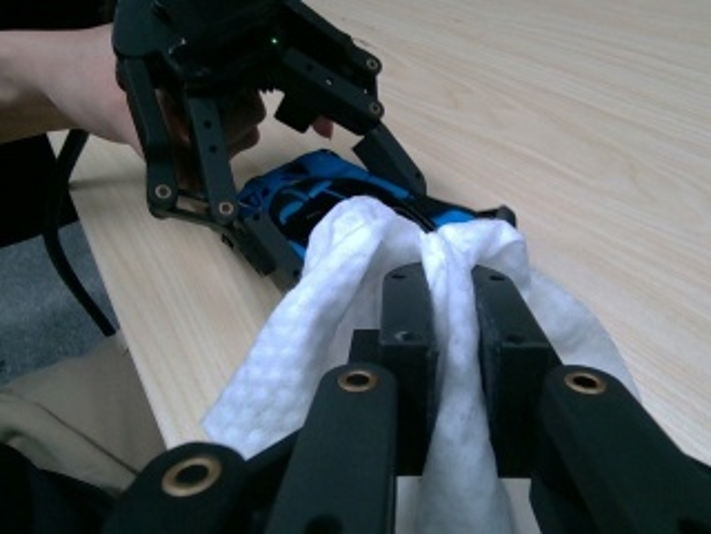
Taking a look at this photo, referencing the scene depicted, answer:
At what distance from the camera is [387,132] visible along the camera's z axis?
0.222m

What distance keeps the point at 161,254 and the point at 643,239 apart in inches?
9.45

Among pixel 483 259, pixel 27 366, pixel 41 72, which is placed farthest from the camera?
pixel 27 366

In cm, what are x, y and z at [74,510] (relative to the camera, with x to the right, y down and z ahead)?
(-14.9, 13.0, 26.9)

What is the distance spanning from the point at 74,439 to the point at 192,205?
0.214 meters

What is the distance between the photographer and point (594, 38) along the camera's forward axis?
1.157 feet

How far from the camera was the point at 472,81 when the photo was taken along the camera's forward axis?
1.116 feet

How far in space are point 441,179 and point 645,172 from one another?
0.344 ft

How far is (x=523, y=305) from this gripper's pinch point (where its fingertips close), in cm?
2.9

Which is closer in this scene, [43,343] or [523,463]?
[523,463]

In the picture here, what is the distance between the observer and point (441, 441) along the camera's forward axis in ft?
0.262

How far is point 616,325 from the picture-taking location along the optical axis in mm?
177

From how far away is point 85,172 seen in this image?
355 mm

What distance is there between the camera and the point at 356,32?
0.453m

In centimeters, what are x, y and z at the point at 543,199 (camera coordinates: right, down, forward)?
(9.5, -3.4, 23.6)

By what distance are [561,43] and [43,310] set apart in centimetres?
136.1

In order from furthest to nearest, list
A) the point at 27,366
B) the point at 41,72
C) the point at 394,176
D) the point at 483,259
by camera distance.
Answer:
the point at 27,366 > the point at 41,72 > the point at 394,176 > the point at 483,259

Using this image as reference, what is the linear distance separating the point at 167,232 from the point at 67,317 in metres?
1.154

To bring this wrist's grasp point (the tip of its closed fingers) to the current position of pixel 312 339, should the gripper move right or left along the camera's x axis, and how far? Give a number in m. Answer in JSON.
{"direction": "left", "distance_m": 0.026}

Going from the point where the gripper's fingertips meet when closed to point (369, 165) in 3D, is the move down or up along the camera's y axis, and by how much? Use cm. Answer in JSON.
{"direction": "up", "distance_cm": 5.5}

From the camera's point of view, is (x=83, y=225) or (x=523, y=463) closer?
(x=523, y=463)

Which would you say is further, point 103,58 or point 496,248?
point 103,58

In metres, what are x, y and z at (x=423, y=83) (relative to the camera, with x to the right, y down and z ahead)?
(0.051, -0.135, 0.353)

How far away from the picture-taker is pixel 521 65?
344mm

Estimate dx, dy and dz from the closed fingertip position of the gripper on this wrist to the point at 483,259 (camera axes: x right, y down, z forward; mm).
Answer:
(15, -8, 11)

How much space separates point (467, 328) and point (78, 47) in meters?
0.241

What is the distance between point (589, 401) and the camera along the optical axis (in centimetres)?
6.1
